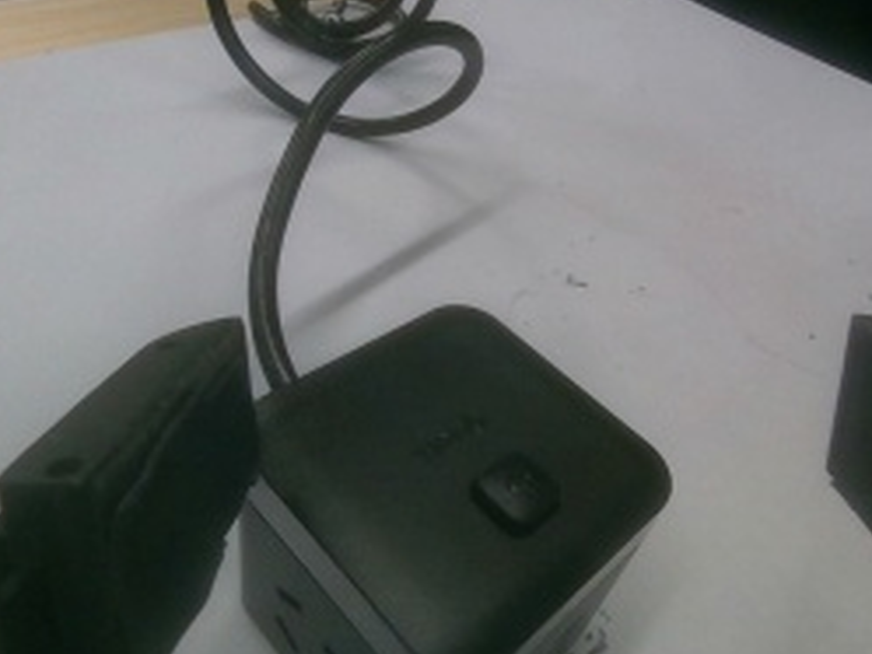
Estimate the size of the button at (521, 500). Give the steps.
True span ≈ 1.2 cm
Edge pixels: (493, 465), (539, 522)
Span in pixels = sqrt((539 - 493)^2 + (522 - 465)^2) = 73 px
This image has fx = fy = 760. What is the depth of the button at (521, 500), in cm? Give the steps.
Distance = focal length * true span / span in pixels = 760 * 1.2 / 73 = 12.5 cm
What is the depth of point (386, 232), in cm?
26.5
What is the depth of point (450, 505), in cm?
12.2
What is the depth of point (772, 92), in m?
0.428
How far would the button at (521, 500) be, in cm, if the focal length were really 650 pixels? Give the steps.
Distance = focal length * true span / span in pixels = 650 * 1.2 / 73 = 10.7 cm
